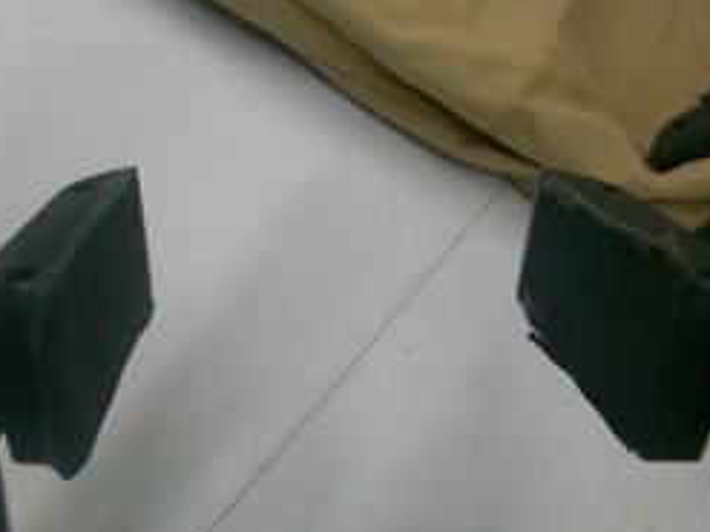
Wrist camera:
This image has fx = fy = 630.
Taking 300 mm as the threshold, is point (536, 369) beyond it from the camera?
No
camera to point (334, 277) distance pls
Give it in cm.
16 cm or so.
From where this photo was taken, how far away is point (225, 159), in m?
0.17 m from the camera.
